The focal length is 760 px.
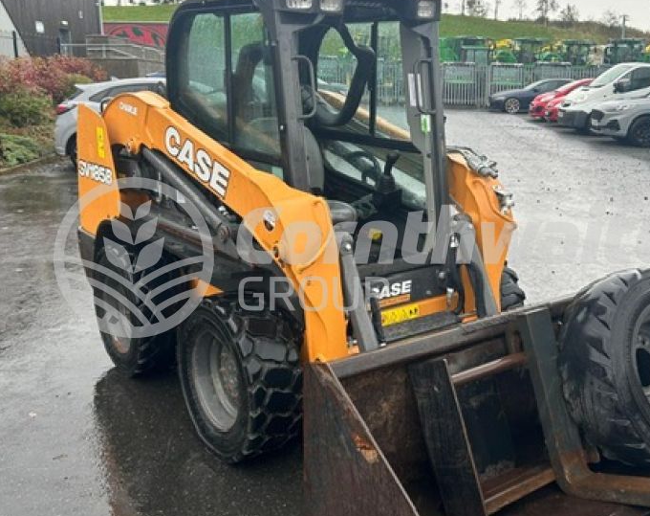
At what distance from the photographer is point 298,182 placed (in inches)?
159

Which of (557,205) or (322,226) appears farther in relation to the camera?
(557,205)

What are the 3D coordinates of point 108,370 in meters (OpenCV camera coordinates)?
(-1.62, 0.84, 5.79)

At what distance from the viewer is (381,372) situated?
3403 millimetres

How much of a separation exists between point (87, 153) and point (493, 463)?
3852mm

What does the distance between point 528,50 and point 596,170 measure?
24.3 m

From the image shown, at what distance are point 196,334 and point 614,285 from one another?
2.32 meters

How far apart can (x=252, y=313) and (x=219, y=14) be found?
1.79 m

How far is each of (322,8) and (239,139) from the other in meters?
0.97

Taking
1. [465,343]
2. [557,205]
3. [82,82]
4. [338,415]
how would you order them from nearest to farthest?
1. [338,415]
2. [465,343]
3. [557,205]
4. [82,82]

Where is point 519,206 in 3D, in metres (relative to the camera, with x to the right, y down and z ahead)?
(3.02, -0.80, 11.59)

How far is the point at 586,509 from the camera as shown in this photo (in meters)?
3.25

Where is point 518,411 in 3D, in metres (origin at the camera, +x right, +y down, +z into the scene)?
(0.96, 0.76, 3.70)

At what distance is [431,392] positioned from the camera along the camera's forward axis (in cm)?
335

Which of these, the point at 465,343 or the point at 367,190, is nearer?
the point at 465,343

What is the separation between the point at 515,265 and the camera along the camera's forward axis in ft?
27.5

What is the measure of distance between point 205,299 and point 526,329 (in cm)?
180

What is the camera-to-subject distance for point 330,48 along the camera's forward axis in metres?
4.69

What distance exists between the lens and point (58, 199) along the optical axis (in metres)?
12.8

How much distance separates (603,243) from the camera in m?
9.28

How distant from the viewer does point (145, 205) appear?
5.35 meters

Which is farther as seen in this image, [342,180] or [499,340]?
[342,180]

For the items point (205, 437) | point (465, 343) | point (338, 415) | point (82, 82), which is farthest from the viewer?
point (82, 82)
